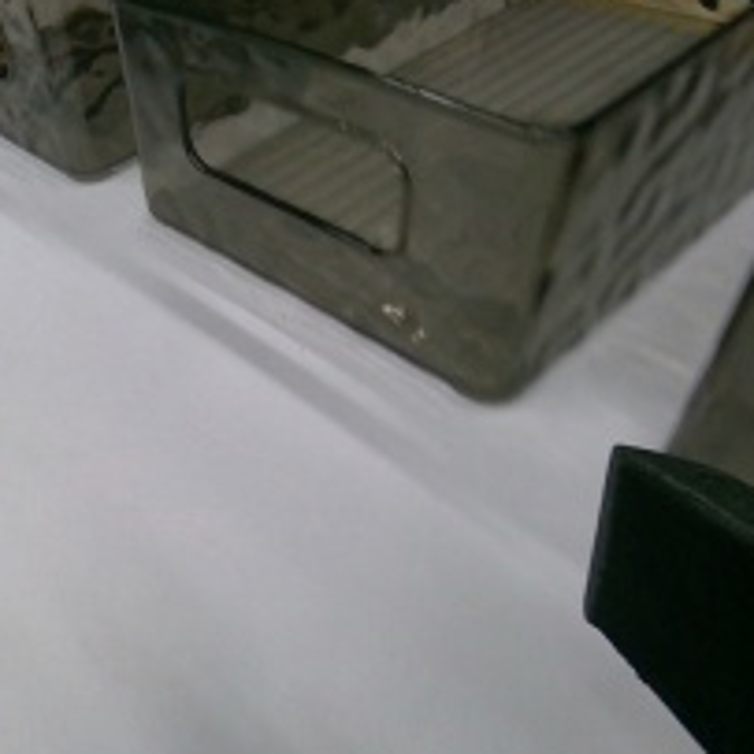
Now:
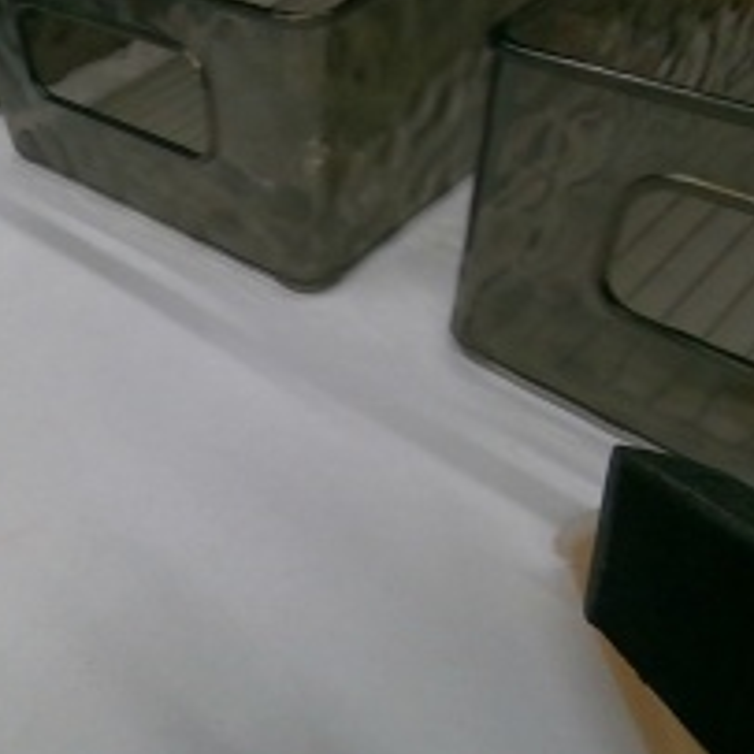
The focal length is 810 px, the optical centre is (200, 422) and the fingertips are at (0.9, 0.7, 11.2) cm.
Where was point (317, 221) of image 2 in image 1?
[515, 333]
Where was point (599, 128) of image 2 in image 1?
out of view
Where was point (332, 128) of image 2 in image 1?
[551, 243]
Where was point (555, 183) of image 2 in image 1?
out of view
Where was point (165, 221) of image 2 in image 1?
[324, 308]
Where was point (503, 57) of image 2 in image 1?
out of view
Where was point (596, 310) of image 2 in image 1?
out of view
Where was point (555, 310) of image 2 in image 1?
out of view
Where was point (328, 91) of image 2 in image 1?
[556, 208]
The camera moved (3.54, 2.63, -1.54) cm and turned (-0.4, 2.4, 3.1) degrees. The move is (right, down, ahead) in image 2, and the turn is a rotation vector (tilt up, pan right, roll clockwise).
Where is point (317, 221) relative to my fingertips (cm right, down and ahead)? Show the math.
Match in image 1: (515, 333)
Lens distortion: small
With the camera's turn undone = (515, 333) rotated by (0.4, -2.4, -3.1) degrees = (471, 313)
Shift in x = 471 - 317 = 154 px
Pixels from centre = 471 - 200 = 271 px
Depth = (focal length * move right - pixels from centre * move ahead) / shift = (810 * 3.54 - 271 * (-1.54)) / 154 = (2867.4 - (-417.34)) / 154 = 3284.74 / 154 = 21.3 cm
Right of the camera = (x - centre x) * depth / focal length = (317 - 200) * 21.3 / 810 = 3.1 cm
Down from the camera = (y - centre y) * depth / focal length = (221 - 422) * 21.3 / 810 = -5.3 cm
Offset = (right, down, depth) - fingertips = (3.1, -5.3, 21.3) - (0.9, 0.7, 11.2) = (2.2, -6.0, 10.1) cm
Between the fingers? no
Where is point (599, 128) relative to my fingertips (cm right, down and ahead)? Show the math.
Match in image 1: out of view, so can't triangulate
Estimated depth ≈ 14.5 cm
Right of the camera = (x - centre x) * depth / focal length = (599 - 200) * 14.5 / 810 = 7.1 cm
Down from the camera = (y - centre y) * depth / focal length = (128 - 422) * 14.5 / 810 = -5.3 cm
Offset = (right, down, depth) - fingertips = (7.1, -5.3, 14.5) - (0.9, 0.7, 11.2) = (6.2, -6.0, 3.3) cm
Between the fingers? no
